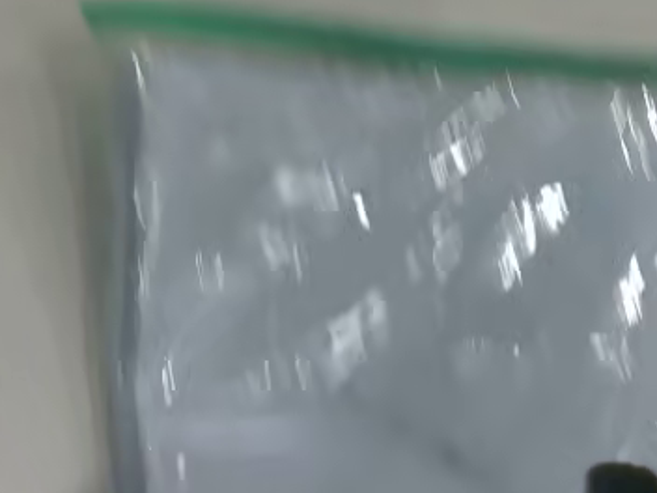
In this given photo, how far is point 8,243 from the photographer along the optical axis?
1.189 ft

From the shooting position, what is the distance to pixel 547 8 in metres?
0.481

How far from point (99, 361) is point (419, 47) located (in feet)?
0.542

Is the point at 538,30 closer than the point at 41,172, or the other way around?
the point at 41,172

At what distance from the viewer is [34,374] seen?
359 mm

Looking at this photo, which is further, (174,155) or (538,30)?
(538,30)

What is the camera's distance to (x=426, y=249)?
410 mm

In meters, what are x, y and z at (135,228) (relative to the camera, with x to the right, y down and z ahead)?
(-0.060, -0.005, 0.369)

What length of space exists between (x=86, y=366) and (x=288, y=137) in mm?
101

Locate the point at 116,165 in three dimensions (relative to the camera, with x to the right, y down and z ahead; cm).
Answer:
(-6.7, -2.6, 37.7)

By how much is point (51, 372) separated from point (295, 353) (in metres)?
0.076

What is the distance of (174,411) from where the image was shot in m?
0.363

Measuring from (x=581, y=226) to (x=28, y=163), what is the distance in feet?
0.668

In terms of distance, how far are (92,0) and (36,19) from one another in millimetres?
19

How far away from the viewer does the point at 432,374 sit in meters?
0.401

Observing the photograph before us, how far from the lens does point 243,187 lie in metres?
0.385

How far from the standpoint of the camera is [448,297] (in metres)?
0.409

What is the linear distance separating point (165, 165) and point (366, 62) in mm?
92

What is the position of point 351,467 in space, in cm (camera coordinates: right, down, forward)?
(0.8, 7.5, 38.5)

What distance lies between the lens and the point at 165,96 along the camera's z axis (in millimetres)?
380
